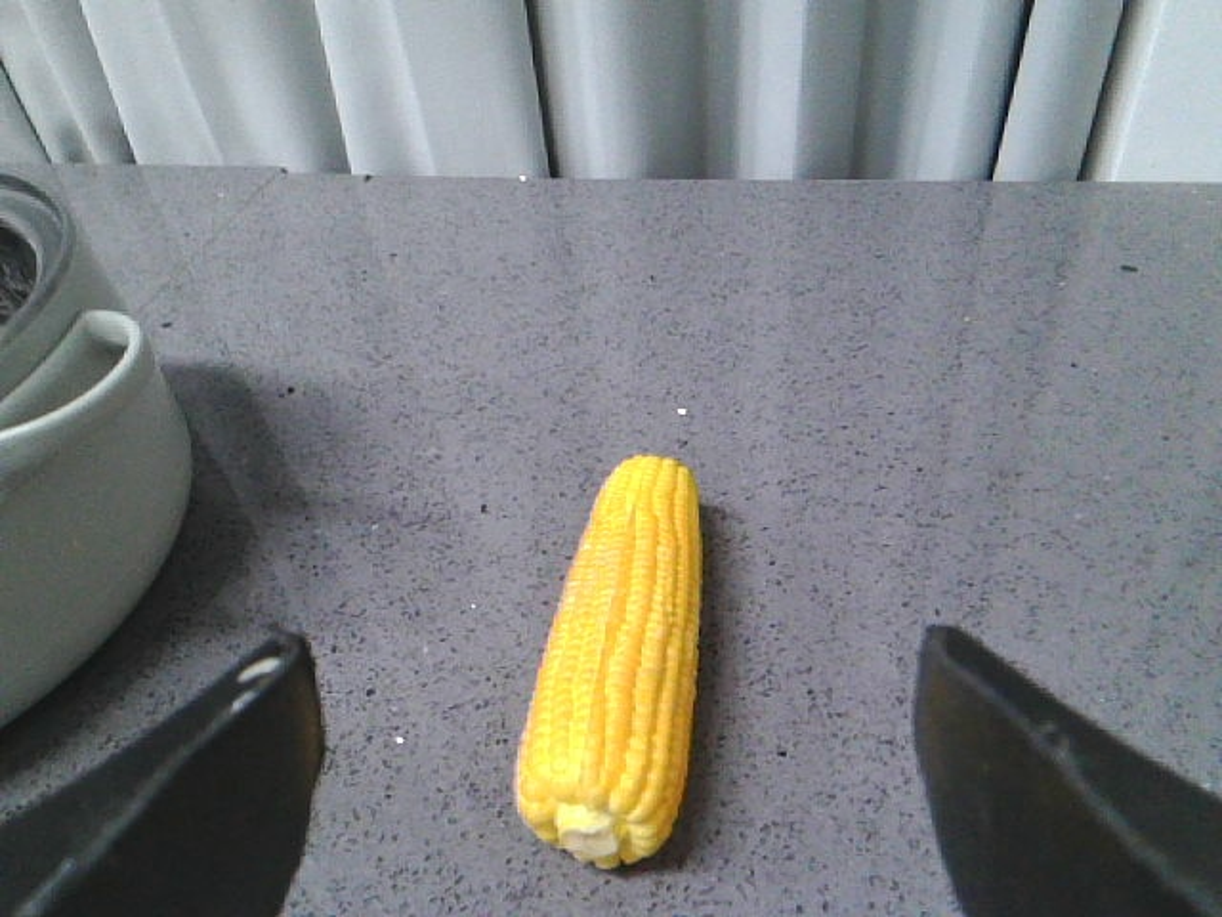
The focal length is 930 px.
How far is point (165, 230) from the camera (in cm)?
64.1
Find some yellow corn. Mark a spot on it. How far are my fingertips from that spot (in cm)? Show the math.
Where the fingertips would meet: at (624, 692), depth ≈ 11.7 cm
Yellow corn: at (608, 721), depth ≈ 27.3 cm
Forward = object depth − fingertip depth = 27.3 − 11.7 = 15.6 cm
Right of the fingertips ≈ -0.4 cm
Down from the fingertips ≈ 5.1 cm
Straight-line distance = √(forward² + right² + down²) = √(15.6² + (-0.4)² + 5.1²) = 16.4 cm
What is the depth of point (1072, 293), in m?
0.503
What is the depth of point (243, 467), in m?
0.448
